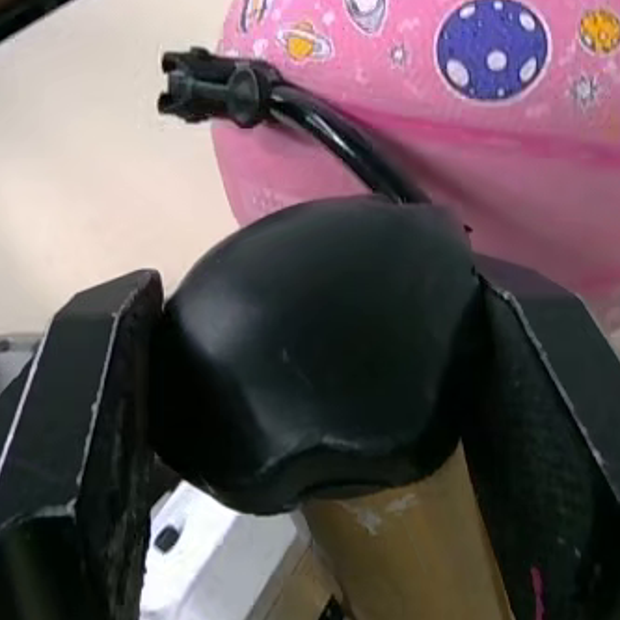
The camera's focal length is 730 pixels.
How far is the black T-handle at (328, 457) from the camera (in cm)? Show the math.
True size ≈ 3.0 cm
Opposite edges: (184, 475), (459, 442)
Apparent size = sqrt((459 - 184)^2 + (475 - 442)^2) = 277 px
Distance = focal length * true size / apparent size = 730 * 3.0 / 277 = 7.9 cm
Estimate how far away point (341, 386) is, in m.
0.072
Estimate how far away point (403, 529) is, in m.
0.091
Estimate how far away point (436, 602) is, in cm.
10.0
